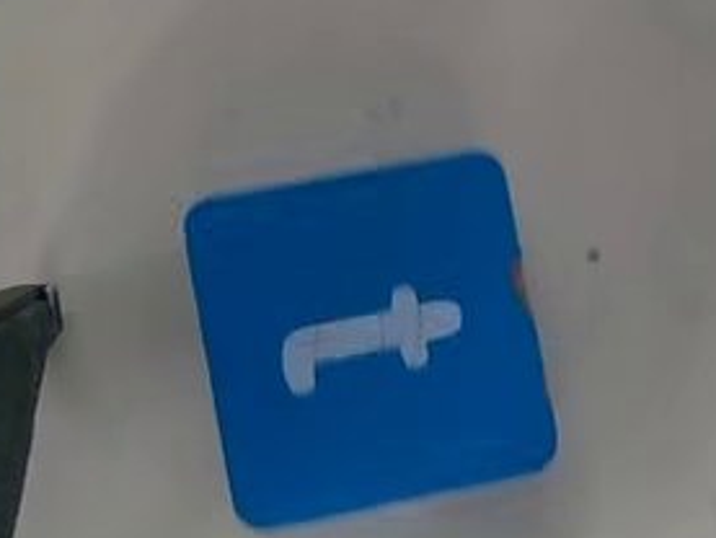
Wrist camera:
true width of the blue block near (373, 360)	3 centimetres
